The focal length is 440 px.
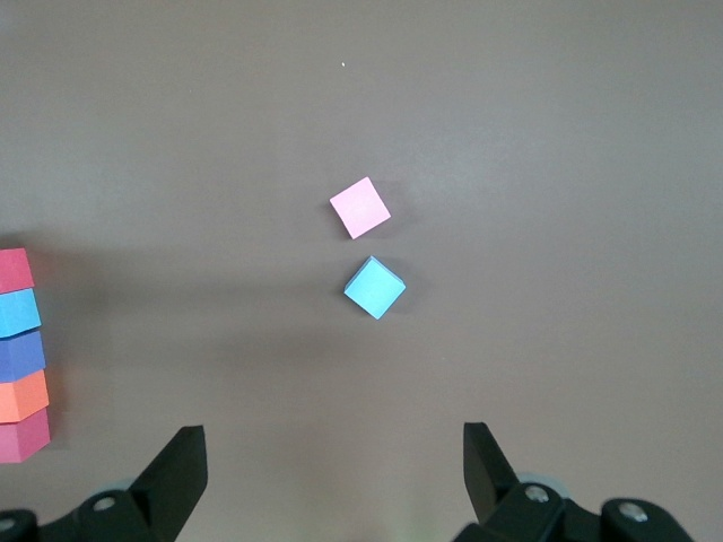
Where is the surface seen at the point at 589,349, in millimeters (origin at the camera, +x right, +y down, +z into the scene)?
(339, 116, 656)

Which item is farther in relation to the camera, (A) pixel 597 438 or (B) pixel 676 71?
(A) pixel 597 438

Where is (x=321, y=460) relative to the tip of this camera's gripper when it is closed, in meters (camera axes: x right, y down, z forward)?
(-0.057, 0.237, 0.527)

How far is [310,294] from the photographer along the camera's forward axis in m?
0.655

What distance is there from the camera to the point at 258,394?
677 millimetres

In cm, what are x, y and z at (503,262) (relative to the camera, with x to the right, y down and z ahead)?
(20.4, -1.5, 64.2)

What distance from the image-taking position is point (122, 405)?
684 millimetres

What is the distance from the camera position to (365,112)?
2.024 ft

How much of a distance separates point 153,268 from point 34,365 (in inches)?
9.30

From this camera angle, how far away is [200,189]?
636 millimetres

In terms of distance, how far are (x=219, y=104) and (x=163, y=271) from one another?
0.850ft

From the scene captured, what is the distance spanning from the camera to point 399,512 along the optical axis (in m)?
0.701

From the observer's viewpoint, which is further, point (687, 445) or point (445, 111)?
point (687, 445)

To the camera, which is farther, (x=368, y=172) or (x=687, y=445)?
(x=687, y=445)

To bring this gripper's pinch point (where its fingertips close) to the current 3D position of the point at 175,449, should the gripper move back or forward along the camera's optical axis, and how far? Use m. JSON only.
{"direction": "back", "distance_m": 0.027}

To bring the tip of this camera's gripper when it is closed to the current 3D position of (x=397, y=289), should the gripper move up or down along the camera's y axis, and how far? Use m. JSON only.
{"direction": "up", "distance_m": 0.037}

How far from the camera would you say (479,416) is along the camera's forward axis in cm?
67.5

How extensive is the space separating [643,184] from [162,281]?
2.361 ft

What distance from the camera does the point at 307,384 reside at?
0.674 metres

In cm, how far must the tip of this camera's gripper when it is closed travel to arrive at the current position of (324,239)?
49.4

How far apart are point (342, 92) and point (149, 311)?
43.4 centimetres

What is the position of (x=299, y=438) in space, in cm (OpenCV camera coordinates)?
(-10.1, 26.1, 68.6)

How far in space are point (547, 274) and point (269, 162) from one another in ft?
1.437

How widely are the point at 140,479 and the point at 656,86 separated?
0.746 meters

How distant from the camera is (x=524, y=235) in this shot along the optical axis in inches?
25.02
